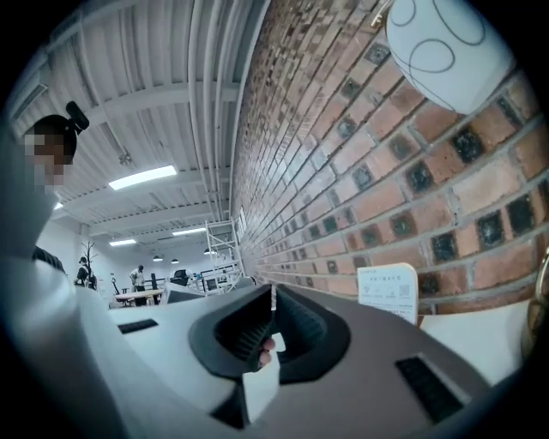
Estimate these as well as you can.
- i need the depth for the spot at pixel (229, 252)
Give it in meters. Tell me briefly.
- Somewhere near 2.98 meters.
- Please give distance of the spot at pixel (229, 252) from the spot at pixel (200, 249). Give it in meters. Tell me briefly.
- About 2.43 meters.
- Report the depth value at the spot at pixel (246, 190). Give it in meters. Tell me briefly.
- 1.25 meters from the camera.
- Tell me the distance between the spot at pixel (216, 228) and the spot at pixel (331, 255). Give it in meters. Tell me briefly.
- Roughly 3.08 meters.
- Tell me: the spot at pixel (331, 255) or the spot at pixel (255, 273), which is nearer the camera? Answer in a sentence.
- The spot at pixel (331, 255) is the nearer one.
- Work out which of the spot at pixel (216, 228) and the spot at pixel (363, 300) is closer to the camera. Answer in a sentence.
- The spot at pixel (363, 300) is closer to the camera.
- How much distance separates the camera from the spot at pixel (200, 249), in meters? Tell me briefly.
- About 4.57 meters.
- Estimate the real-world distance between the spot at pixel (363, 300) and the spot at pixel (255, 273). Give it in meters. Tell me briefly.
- About 1.52 meters, straight-line.
